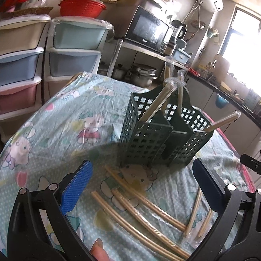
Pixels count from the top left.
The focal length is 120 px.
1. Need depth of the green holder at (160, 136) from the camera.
20.0 cm.
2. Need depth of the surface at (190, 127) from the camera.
21.0 cm.
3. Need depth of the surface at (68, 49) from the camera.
47.4 cm.
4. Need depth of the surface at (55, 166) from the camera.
18.0 cm.
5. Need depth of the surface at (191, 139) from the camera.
22.3 cm.
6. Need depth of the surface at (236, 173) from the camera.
30.5 cm.
